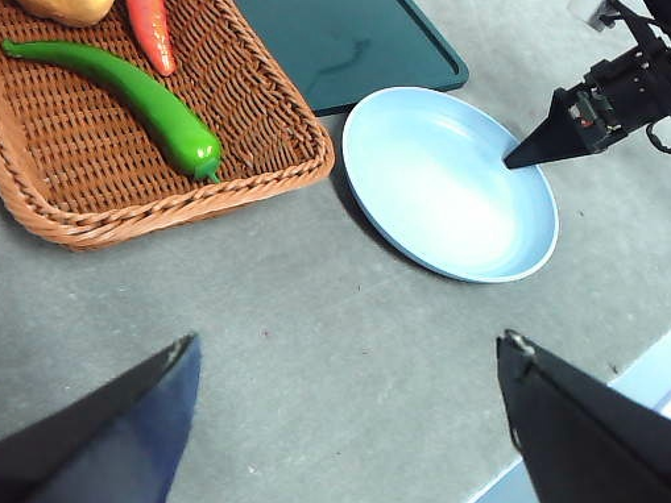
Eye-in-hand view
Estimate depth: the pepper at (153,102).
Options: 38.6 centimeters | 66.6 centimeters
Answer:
38.6 centimeters
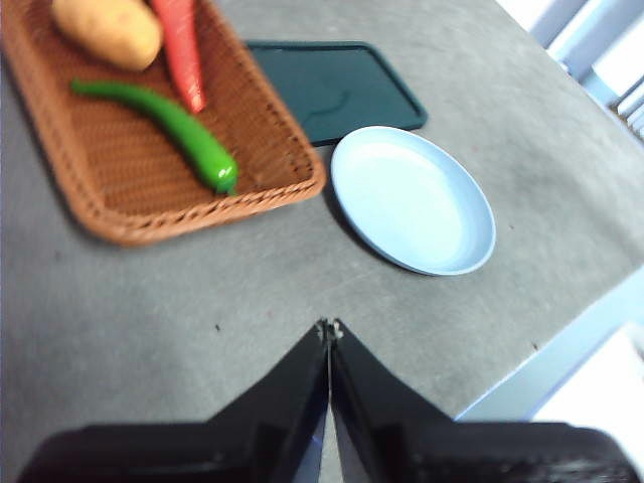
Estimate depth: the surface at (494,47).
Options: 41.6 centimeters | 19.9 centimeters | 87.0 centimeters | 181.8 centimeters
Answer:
87.0 centimeters
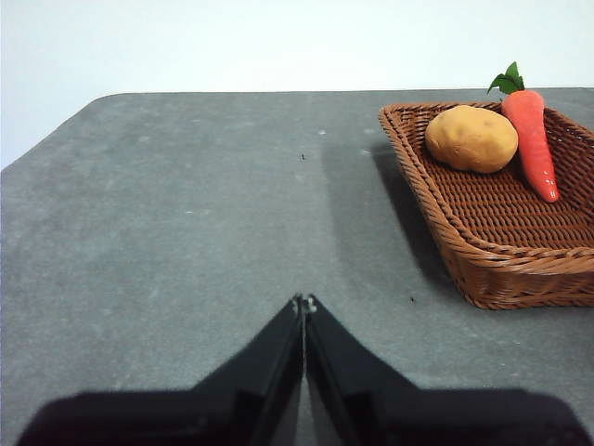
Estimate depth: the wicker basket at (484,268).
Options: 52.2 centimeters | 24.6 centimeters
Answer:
24.6 centimeters
